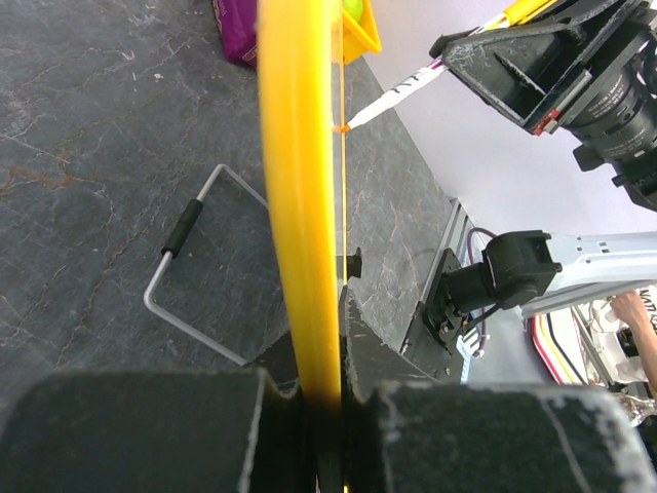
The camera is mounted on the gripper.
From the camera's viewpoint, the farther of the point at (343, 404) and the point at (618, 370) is the point at (618, 370).
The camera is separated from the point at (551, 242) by 508 mm.
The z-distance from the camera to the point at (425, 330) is 511 mm.
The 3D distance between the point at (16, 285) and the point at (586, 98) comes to 358 mm.
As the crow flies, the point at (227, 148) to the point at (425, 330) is 325 mm.
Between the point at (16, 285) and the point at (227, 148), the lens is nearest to the point at (16, 285).
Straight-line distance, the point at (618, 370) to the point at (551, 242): 1166 mm.
